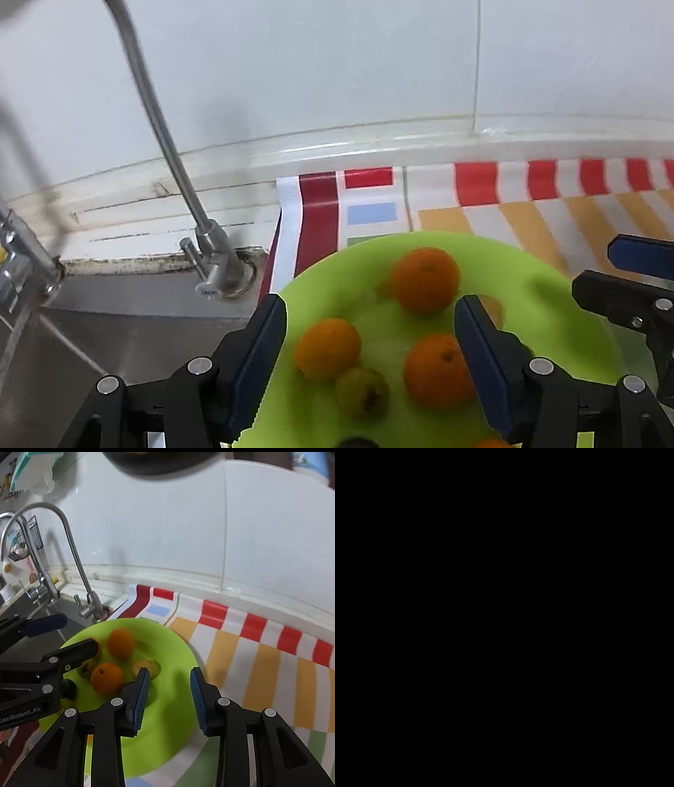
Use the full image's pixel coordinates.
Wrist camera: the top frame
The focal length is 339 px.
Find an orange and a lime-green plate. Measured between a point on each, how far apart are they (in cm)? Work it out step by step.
Orange: pixel (423, 279), depth ≈ 18.8 cm
Lime-green plate: pixel (561, 284), depth ≈ 19.1 cm
Gap in the image plane ≈ 9.5 cm
Depth gap = 19.1 - 18.8 = 0.3 cm
Straight-line distance = √(gap in the image plane² + depth gap²) = √(9.5² + 0.3²) = 9.5 cm
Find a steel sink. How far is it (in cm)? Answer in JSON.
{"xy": [98, 352], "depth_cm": 20.9}
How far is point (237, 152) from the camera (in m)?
0.287
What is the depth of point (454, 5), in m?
0.216
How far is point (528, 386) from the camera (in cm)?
7.0
